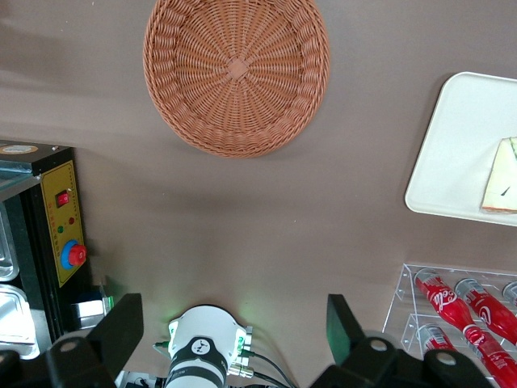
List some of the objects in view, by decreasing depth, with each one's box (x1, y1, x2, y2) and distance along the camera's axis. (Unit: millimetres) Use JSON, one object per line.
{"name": "clear plastic bin", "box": [383, 264, 517, 377], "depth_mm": 728}
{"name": "red cola bottle", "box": [417, 323, 456, 352], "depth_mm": 622}
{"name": "red cola bottle", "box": [455, 279, 517, 345], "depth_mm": 600}
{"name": "red cola bottle", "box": [414, 268, 475, 334], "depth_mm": 593}
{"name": "red cola bottle", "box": [464, 326, 517, 388], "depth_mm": 557}
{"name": "white rectangular tray", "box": [406, 72, 517, 226], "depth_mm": 557}
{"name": "round wicker basket", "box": [143, 0, 329, 158], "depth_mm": 540}

